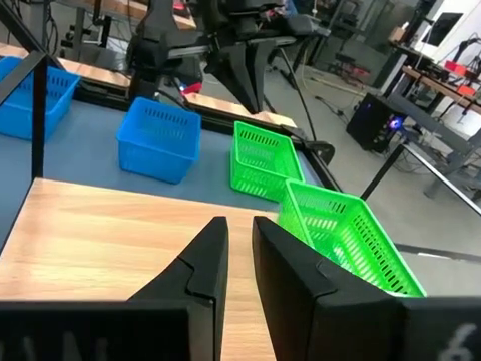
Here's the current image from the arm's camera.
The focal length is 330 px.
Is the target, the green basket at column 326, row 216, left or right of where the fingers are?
Right, judging by the image.
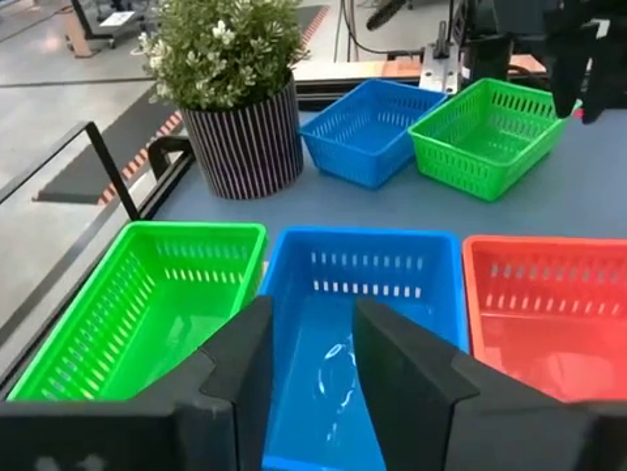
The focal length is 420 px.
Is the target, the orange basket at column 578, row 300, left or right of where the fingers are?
Right, judging by the image.
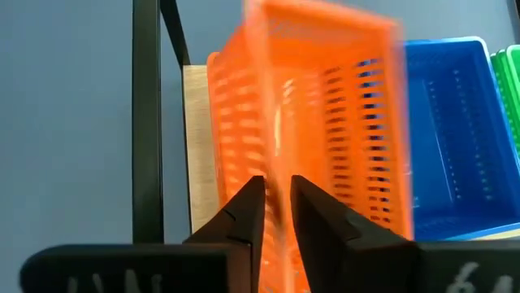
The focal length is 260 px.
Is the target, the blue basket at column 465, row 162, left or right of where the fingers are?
Right, judging by the image.
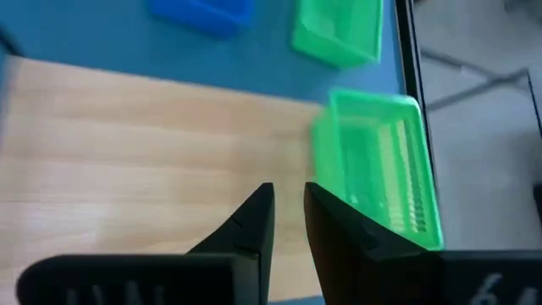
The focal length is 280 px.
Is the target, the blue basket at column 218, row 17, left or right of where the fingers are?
Left, judging by the image.
